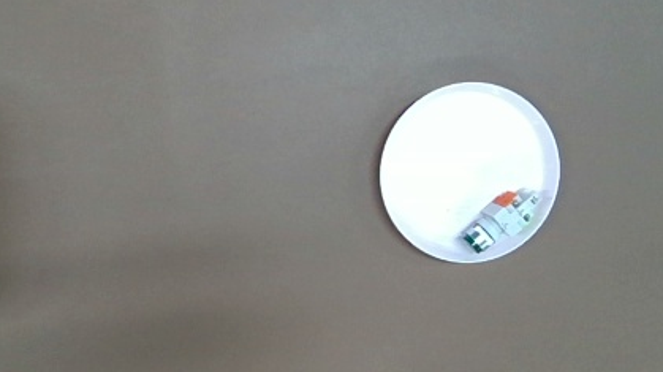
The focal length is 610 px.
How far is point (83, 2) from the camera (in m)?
0.619
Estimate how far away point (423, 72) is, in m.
0.628
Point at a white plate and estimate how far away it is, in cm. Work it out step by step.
Location: (470, 141)
Edges: (380, 172), (559, 172)
Apparent span = 559 − 380 = 179 px
True span ≈ 18.5 cm
Depth = focal length × true span ÷ apparent span = 610 × 18.5 ÷ 179 = 63.0 cm
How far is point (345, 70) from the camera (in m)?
0.628
